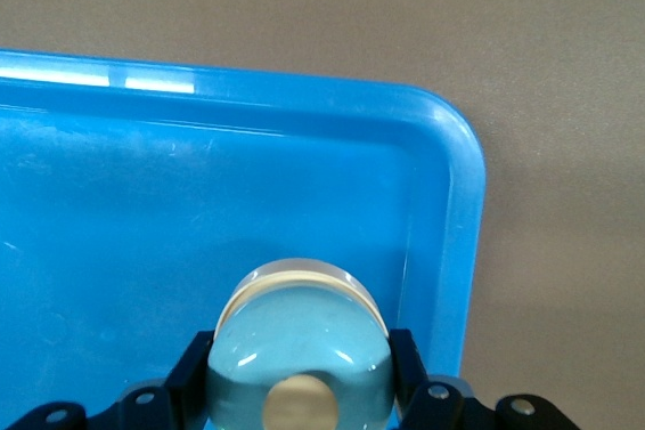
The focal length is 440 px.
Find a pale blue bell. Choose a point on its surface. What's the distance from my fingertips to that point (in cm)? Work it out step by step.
Where the fingertips would meet: pixel (302, 348), depth ≈ 16.4 cm
Pale blue bell: pixel (301, 335), depth ≈ 12.1 cm
Ahead = object depth − fingertip depth = 12.1 − 16.4 = -4.3 cm
Right of the fingertips ≈ 0.2 cm
Down from the fingertips ≈ -1.9 cm
Total distance = √(ahead² + right² + down²) = √((-4.3)² + 0.2² + (-1.9)²) = 4.7 cm
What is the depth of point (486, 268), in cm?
20.4
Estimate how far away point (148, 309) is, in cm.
21.5
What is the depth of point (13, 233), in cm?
21.6
